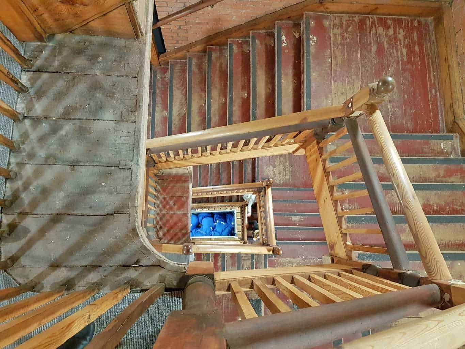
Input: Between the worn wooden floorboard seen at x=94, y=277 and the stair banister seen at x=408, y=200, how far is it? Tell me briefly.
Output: They're about 5.9 feet apart.
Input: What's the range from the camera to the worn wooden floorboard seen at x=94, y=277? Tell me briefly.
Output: 5.5 feet from the camera.
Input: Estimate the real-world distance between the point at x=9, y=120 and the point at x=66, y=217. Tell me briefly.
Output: About 2.0 feet.
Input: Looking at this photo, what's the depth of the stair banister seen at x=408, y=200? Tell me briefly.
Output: Close to 5.8 feet.
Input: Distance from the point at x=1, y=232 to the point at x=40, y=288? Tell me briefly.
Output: Estimated: 1.2 feet.
